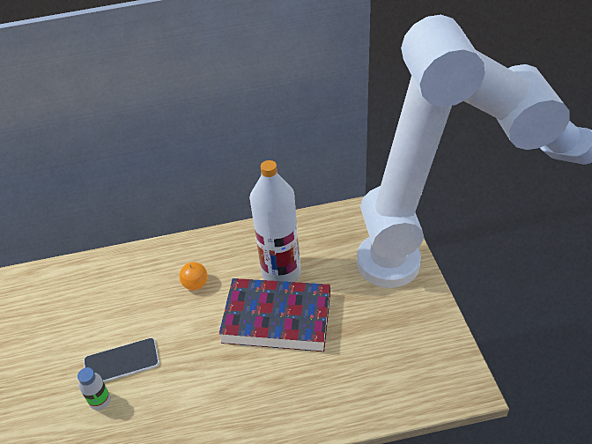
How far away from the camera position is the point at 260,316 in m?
1.276

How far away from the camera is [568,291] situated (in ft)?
6.888

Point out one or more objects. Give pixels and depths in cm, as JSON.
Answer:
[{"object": "book", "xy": [276, 314], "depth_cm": 127.7}, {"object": "phone", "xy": [124, 359], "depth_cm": 125.3}, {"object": "bottle", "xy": [93, 388], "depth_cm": 114.2}]

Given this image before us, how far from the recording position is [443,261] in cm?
221.8

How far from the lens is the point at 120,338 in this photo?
1299 mm

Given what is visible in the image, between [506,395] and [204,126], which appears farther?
[506,395]

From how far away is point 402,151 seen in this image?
1.139m

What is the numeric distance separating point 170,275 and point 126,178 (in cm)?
45.2

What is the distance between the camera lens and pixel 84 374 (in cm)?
113.5

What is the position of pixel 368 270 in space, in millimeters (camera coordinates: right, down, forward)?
(154, 104, 1344)

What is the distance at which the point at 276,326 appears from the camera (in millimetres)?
1258

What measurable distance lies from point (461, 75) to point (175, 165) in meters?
0.958

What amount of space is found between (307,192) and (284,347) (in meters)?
0.755

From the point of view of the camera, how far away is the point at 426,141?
3.638 ft

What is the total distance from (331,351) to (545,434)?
2.851 ft

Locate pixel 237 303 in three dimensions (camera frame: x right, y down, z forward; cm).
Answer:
(-12.2, 16.9, 130.3)

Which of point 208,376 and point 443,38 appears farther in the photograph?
point 208,376

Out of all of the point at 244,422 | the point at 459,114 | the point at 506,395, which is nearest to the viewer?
the point at 244,422
